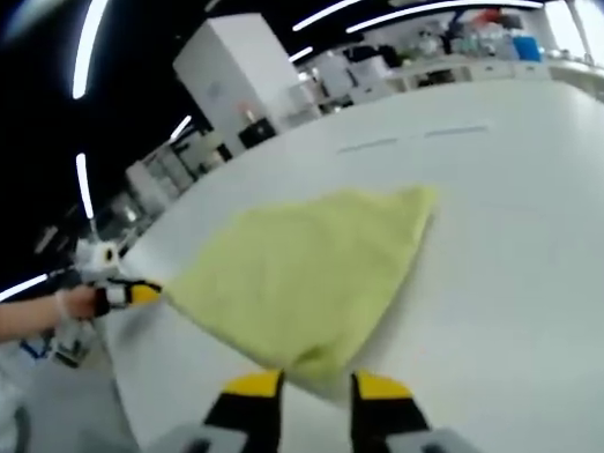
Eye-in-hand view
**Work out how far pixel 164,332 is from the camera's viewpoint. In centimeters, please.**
27.0cm.

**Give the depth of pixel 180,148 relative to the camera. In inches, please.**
214.5in.

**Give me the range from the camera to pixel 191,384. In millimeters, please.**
172mm.

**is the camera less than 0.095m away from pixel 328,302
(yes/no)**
No.

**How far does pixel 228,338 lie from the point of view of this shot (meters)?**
0.194m.

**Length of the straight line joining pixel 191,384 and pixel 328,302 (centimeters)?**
15.3cm.

